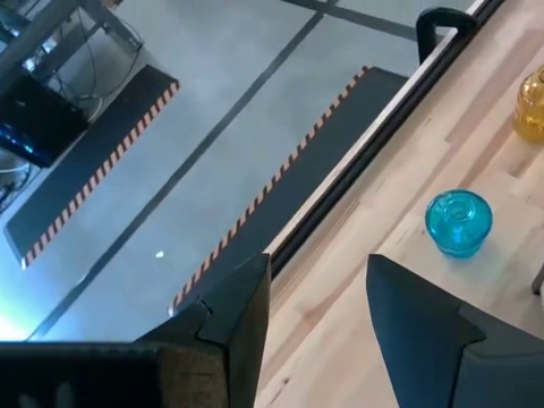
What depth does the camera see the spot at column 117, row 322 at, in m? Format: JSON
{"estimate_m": 1.8}
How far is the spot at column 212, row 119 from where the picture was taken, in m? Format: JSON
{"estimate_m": 2.1}
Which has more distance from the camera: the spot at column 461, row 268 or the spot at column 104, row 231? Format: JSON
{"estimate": "spot at column 104, row 231"}
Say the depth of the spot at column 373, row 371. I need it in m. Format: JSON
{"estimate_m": 0.4}
